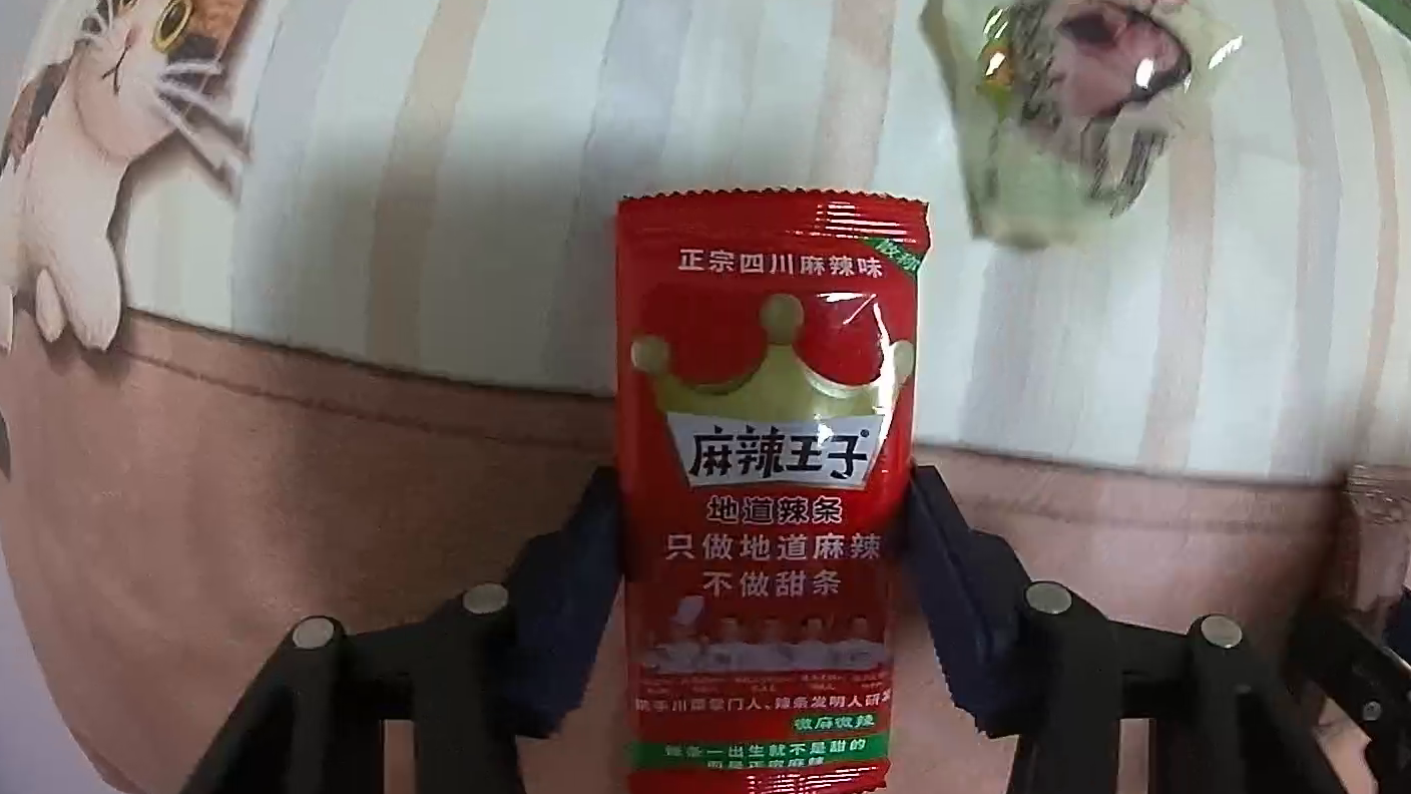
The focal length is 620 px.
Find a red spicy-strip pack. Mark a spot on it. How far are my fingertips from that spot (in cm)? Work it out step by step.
Where the fingertips would meet: at (762, 478), depth ≈ 13.1 cm
Red spicy-strip pack: at (766, 312), depth ≈ 9.9 cm
Forward = object depth - fingertip depth = 9.9 - 13.1 = -3.2 cm
Right of the fingertips ≈ 0.1 cm
Down from the fingertips ≈ -3.6 cm
Total distance = √(forward² + right² + down²) = √((-3.2)² + 0.1² + (-3.6)²) = 4.8 cm
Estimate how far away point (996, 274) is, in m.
0.125
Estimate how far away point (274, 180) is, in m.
0.124
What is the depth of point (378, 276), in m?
0.125
